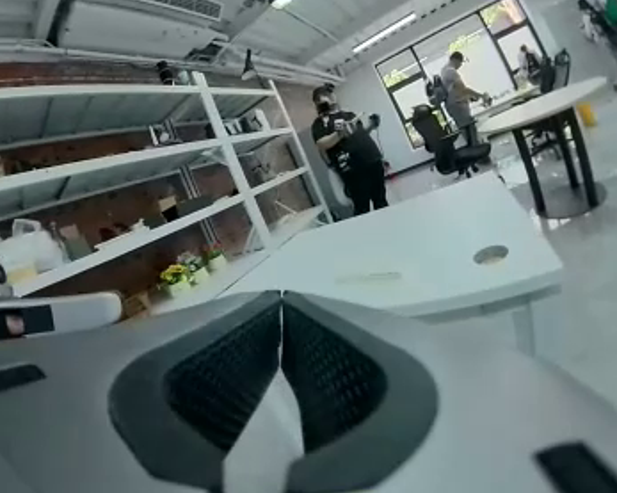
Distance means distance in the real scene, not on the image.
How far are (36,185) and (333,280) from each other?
1.404 meters

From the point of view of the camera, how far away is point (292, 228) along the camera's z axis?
229.3cm

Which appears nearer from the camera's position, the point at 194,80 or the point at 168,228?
the point at 168,228

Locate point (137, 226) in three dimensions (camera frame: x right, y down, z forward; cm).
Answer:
(-96.7, -6.6, 137.7)

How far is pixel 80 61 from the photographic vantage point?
135.4cm

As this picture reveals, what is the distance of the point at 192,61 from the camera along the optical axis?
2.225 metres

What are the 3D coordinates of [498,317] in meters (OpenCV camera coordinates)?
(0.285, 0.121, 0.384)

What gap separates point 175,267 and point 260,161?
181.8 cm

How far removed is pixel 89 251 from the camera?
1008 mm

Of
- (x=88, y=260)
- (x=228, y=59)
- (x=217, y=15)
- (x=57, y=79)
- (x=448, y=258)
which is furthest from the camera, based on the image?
(x=228, y=59)

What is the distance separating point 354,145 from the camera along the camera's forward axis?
2.289 meters

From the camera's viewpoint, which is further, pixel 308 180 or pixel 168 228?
pixel 308 180

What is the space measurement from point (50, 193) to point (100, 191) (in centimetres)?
45.0

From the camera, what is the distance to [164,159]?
4.734ft

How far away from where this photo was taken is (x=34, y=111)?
874 mm

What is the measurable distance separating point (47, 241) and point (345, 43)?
16.519 feet

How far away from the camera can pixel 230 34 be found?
2.303m

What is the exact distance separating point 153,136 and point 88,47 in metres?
1.066

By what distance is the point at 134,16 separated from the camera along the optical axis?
1.240 meters

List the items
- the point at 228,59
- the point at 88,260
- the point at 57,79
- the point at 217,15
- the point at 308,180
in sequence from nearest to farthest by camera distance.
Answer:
1. the point at 88,260
2. the point at 57,79
3. the point at 217,15
4. the point at 228,59
5. the point at 308,180

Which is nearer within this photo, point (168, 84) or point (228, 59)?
point (168, 84)

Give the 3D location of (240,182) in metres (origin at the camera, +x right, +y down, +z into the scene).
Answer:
(-0.474, -0.436, 1.809)

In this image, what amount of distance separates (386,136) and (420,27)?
2.420 metres
